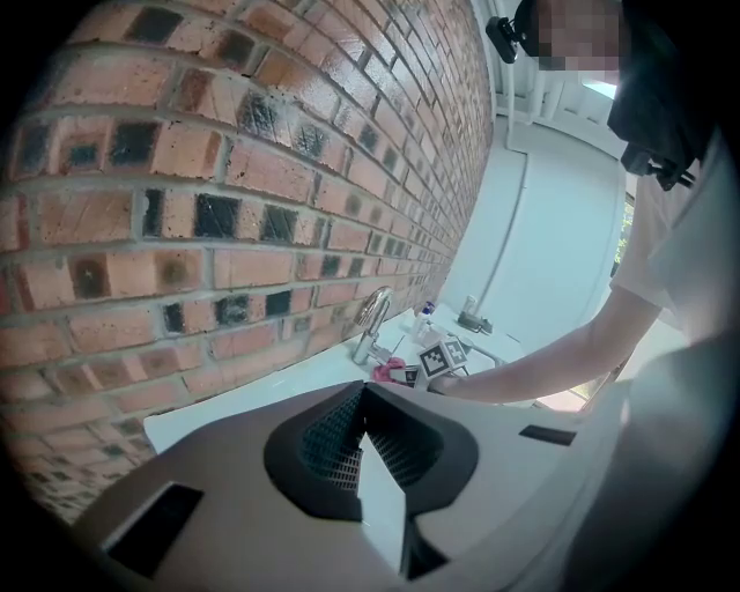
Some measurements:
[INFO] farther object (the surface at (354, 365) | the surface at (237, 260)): The surface at (354, 365)
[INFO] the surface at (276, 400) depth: 28.8 centimeters
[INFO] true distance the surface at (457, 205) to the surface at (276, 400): 114.1 centimeters
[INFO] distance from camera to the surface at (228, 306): 19.7 centimeters
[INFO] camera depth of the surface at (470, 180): 90.0 centimeters
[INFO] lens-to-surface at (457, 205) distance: 86.2 centimeters
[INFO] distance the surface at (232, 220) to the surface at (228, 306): 11.3 centimeters
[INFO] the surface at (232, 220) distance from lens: 16.0 centimeters
